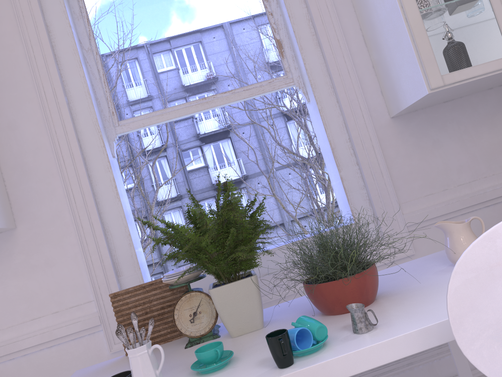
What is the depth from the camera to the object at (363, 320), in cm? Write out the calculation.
Opposite edges: (355, 303), (364, 333)
True size parallel to the image plane ≈ 8.1 cm
Size in pixels = √((364 − 355)² + (333 − 303)²) = 31 px
Focal length ≈ 430 px
Distance = focal length × true size / size in pixels = 430 × 8.1 / 31 = 112.4 cm
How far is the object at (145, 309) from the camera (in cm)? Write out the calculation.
Opposite edges: (109, 295), (183, 294)
True size parallel to the image plane ≈ 28.0 cm
Size in pixels = √((183 − 109)² + (295 − 294)²) = 74 px
Distance = focal length × true size / size in pixels = 430 × 28.0 / 74 = 162.7 cm
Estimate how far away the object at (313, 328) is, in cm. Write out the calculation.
Opposite edges: (298, 318), (326, 337)
True size parallel to the image plane ≈ 8.6 cm
Size in pixels = √((326 − 298)² + (337 − 318)²) = 34 px
Distance = focal length × true size / size in pixels = 430 × 8.6 / 34 = 108.8 cm
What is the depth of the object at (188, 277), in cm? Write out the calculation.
Opposite edges: (165, 283), (199, 270)
True size parallel to the image plane ≈ 13.2 cm
Size in pixels = √((199 − 165)² + (283 − 270)²) = 36 px
Distance = focal length × true size / size in pixels = 430 × 13.2 / 36 = 157.7 cm
